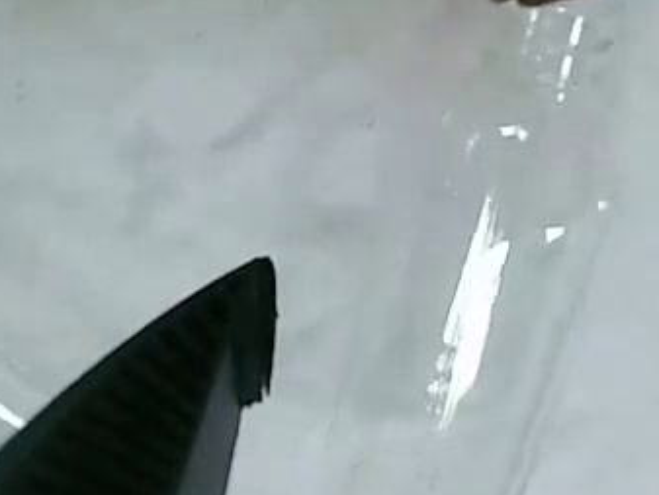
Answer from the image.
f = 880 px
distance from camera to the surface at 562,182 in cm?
19.5 centimeters.

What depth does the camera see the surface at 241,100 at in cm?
18.6 centimeters.

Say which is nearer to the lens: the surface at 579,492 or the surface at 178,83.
The surface at 178,83.

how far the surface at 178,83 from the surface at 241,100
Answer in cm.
1.3 centimeters.

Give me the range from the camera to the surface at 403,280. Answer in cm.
20.6 centimeters.

